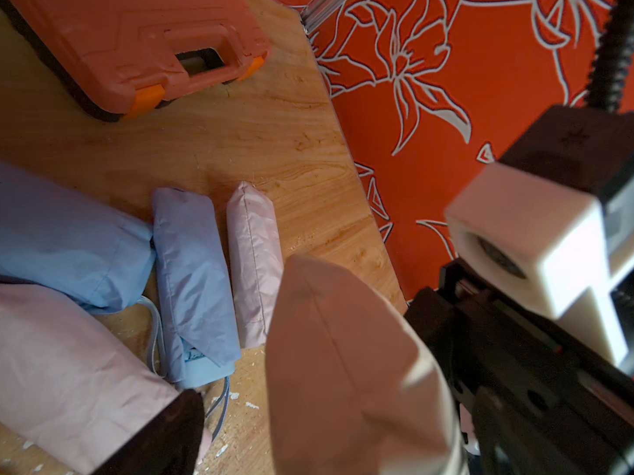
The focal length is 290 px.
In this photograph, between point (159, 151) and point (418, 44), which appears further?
point (418, 44)

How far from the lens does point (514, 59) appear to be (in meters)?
0.52

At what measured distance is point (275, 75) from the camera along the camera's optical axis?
0.53 m

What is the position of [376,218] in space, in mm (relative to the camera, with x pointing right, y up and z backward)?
(160, 46, -762)

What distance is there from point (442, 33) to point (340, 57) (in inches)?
9.42

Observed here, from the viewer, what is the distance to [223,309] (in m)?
0.29

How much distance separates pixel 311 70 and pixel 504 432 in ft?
2.23

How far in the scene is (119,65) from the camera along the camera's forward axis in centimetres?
26.9

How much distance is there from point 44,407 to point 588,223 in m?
0.28

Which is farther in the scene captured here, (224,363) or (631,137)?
(224,363)

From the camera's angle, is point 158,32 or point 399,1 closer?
point 158,32

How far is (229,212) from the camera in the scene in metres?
0.34

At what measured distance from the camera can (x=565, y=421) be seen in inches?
3.99

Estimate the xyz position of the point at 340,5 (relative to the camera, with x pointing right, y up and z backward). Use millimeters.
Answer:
(58, 504, -675)

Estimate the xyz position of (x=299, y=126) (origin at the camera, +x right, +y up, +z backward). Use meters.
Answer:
(-0.029, 0.193, -0.546)

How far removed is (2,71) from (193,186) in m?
0.16

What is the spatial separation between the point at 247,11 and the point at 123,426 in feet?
1.54

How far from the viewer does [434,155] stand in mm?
642

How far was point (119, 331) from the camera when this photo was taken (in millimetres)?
266

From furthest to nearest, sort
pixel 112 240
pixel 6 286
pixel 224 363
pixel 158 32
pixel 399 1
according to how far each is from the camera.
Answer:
pixel 399 1, pixel 158 32, pixel 224 363, pixel 112 240, pixel 6 286

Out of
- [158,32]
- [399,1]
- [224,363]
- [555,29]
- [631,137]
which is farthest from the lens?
[399,1]

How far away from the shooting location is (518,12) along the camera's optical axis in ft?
1.63

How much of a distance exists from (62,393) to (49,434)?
0.03 meters
